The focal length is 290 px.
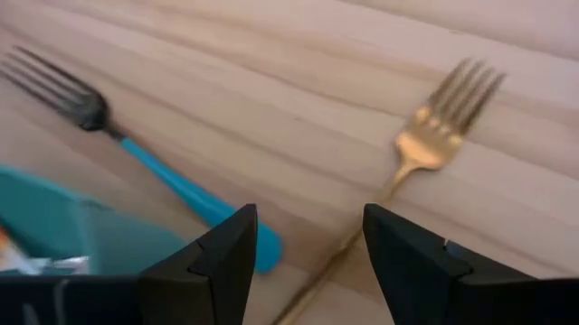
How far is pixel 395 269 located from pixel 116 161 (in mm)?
169

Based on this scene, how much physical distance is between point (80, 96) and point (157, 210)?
0.345ft

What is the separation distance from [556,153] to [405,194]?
0.064 m

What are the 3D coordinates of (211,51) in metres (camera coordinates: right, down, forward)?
(-0.047, -0.070, 0.181)

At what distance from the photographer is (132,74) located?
0.192m

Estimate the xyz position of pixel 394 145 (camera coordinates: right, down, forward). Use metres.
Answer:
(0.052, -0.009, 0.141)

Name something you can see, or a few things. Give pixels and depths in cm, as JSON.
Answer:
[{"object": "gold fork", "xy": [444, 126], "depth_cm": 13.6}, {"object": "blue-handled fork", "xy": [201, 200], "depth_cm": 15.7}]

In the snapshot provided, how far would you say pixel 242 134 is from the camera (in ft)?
0.533

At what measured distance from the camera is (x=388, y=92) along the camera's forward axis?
14.8 cm

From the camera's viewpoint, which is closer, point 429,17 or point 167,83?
point 429,17

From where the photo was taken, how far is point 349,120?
0.490 feet

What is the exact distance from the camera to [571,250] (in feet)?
0.377

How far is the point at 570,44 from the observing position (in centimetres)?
13.2

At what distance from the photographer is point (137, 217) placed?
16.6 centimetres

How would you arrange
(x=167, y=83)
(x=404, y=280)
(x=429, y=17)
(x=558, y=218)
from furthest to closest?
(x=167, y=83)
(x=429, y=17)
(x=558, y=218)
(x=404, y=280)

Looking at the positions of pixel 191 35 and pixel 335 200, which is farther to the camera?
pixel 191 35

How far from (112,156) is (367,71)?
15.9 cm

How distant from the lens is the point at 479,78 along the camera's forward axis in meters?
0.138
